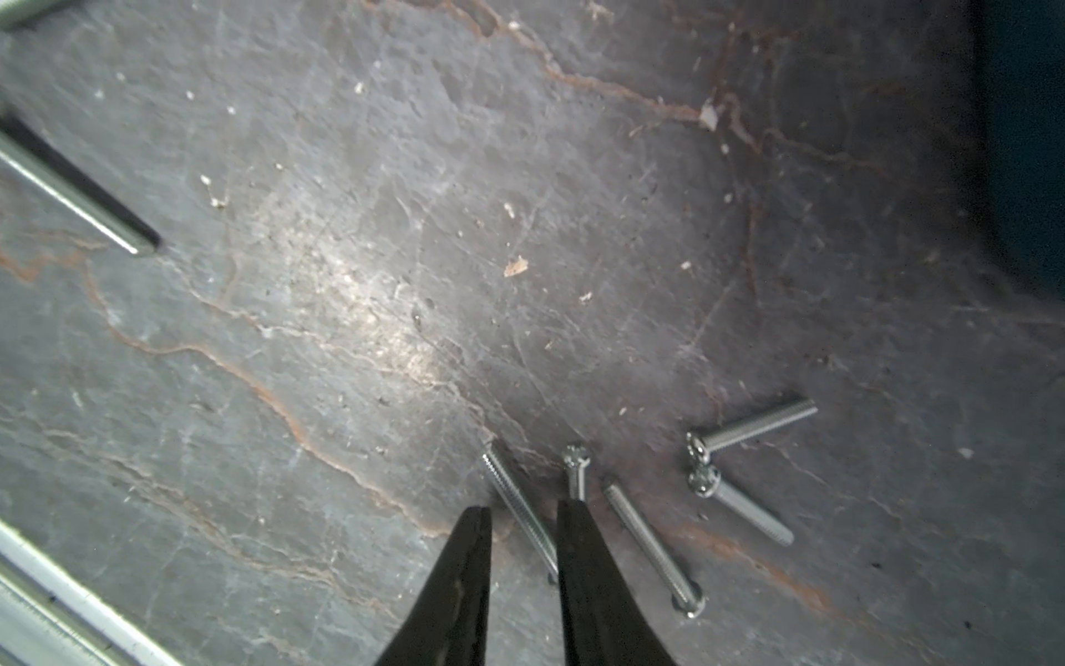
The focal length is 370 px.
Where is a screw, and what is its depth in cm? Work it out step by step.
Pixel: (689, 602)
Endpoints: (603, 488), (699, 614)
Size in pixels = sqrt((699 - 603)**2 + (614 - 488)**2) = 158 px
Actual size ~ 4.8 cm
Distance from the camera = focal length * actual size / size in pixels = 370 * 4.8 / 158 = 11.2 cm
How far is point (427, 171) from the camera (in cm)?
9.0
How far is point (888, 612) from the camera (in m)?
0.114
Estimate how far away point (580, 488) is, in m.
0.104
